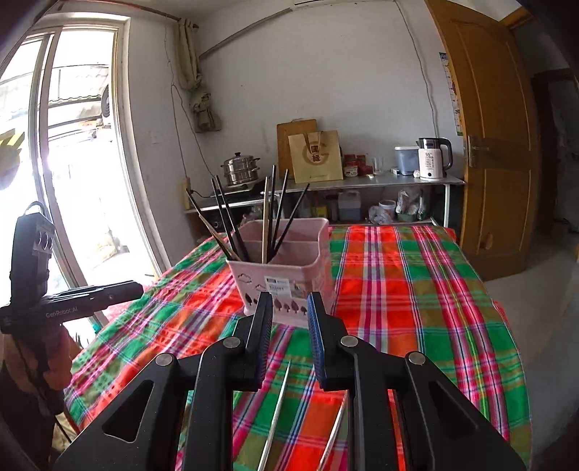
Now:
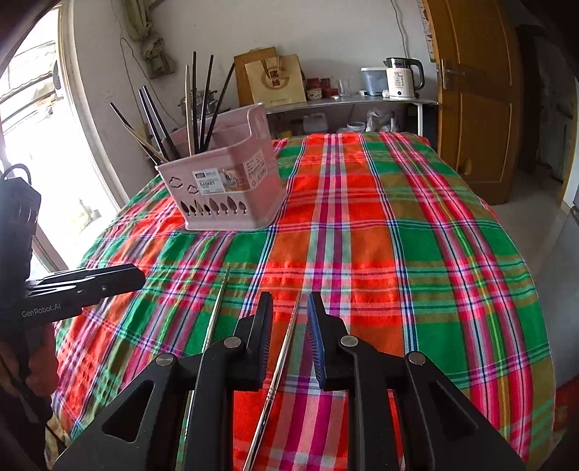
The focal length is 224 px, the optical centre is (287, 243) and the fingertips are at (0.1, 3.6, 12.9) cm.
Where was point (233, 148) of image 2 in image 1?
[306, 268]
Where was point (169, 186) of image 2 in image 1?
[237, 279]
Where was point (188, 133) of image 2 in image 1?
[263, 240]
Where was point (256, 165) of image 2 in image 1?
[319, 279]
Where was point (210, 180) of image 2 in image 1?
[280, 286]
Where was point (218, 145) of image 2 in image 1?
[286, 253]
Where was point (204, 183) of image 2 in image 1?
[273, 287]
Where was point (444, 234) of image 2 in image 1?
[457, 338]
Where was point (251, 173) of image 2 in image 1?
[316, 287]
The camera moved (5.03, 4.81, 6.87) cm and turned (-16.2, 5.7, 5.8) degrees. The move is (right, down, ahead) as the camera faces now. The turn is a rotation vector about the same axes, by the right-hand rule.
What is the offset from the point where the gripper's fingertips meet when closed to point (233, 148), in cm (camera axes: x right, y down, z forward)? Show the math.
Match in image 1: (306, 268)
Lens distortion: too large to triangulate
Depth ≈ 20.7 cm
Right of the camera ≈ -5.5 cm
Down from the camera ≈ -9.6 cm
From the fingertips = (right, down, depth) - fingertips = (-5.5, -9.6, 20.7) - (0.1, 3.6, 12.9) = (-5.6, -13.2, 7.8) cm
Would the fingertips close on that exact spot? no
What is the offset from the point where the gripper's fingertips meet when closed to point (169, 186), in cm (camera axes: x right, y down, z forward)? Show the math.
Match in image 1: (237, 279)
Lens distortion: too large to triangulate
Depth ≈ 27.0 cm
Right of the camera ≈ -16.2 cm
Down from the camera ≈ -7.8 cm
From the fingertips = (right, down, depth) - fingertips = (-16.2, -7.8, 27.0) - (0.1, 3.6, 12.9) = (-16.3, -11.4, 14.1) cm
Would the fingertips close on that exact spot? no
